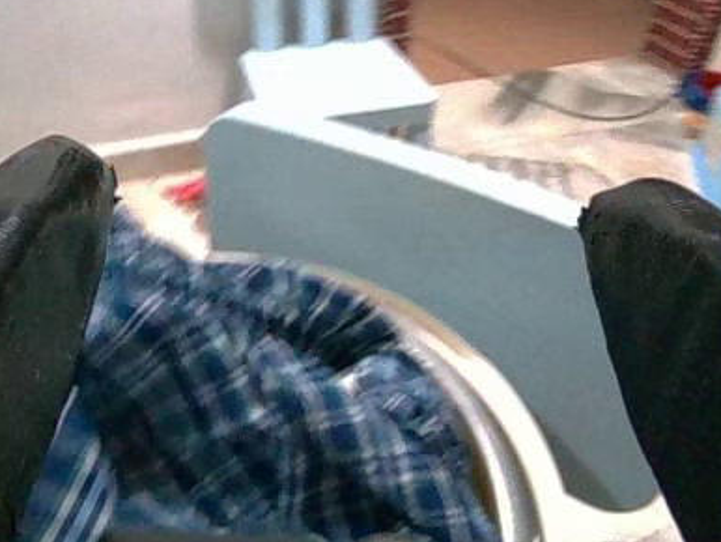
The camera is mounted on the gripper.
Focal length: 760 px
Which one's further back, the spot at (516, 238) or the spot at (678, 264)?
spot at (516, 238)
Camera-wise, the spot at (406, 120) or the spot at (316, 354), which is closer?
spot at (316, 354)
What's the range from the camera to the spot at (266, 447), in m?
0.267
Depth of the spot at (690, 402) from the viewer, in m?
0.082
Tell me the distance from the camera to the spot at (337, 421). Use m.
0.278
